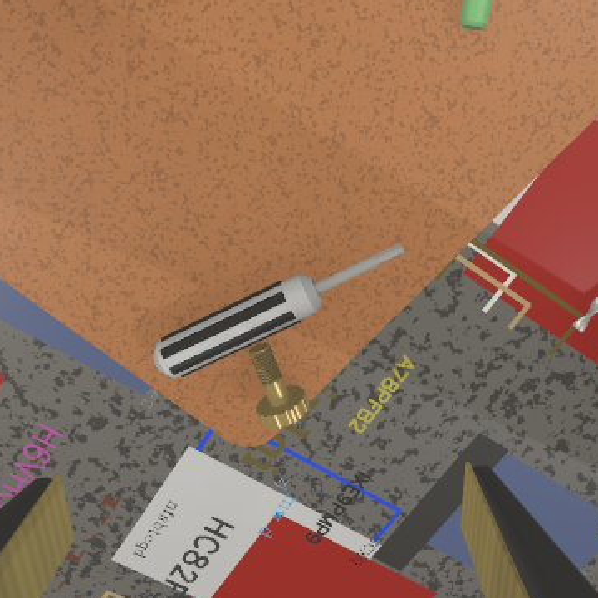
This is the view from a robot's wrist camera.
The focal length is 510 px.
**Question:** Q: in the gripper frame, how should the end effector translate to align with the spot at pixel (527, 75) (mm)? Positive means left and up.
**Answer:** [-77, 76]

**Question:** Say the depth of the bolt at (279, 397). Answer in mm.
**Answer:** 182

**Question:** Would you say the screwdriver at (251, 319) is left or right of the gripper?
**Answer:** left

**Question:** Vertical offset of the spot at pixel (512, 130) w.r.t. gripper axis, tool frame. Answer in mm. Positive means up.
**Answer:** 59

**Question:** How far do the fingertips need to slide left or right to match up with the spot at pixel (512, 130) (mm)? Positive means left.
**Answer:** -74

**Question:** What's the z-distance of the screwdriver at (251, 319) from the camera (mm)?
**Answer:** 171

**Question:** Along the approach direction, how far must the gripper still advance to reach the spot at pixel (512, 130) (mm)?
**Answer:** 103

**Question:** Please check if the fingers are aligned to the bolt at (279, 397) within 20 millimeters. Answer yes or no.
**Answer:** no

